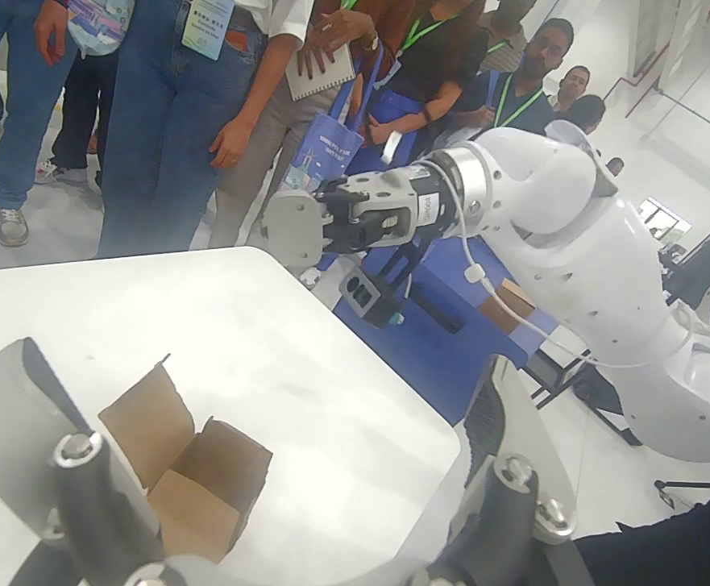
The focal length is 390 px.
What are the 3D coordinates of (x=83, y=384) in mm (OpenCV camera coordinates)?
(-311, 102, 393)

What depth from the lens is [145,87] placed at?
3.342 feet

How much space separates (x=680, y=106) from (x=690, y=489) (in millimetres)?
5180

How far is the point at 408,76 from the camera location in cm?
169.4

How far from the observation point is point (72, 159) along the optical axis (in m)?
1.763

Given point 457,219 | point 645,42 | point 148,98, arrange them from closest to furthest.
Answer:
point 457,219 < point 148,98 < point 645,42

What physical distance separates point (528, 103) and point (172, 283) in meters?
1.937

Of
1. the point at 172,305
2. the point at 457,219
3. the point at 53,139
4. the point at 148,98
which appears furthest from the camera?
the point at 53,139

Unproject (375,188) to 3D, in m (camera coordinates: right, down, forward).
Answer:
(0.015, -0.081, 0.316)

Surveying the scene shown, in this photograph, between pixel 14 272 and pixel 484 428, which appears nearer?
pixel 484 428

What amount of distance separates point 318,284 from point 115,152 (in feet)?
4.441

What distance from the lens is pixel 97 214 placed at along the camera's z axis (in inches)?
67.78

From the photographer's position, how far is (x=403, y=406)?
0.685 m

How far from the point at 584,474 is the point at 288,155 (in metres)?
2.358

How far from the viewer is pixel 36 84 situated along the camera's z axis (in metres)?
1.127

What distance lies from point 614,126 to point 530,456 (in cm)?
749.8

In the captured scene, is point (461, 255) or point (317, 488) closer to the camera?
point (317, 488)

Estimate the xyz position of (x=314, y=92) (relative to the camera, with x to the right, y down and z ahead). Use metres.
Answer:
(-0.125, -0.608, 1.232)

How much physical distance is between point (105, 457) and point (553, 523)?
9.5 cm

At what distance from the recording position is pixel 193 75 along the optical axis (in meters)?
0.994

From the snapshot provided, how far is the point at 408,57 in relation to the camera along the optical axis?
1.665 meters

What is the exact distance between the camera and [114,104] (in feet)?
3.518

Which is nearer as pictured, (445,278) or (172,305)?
(172,305)
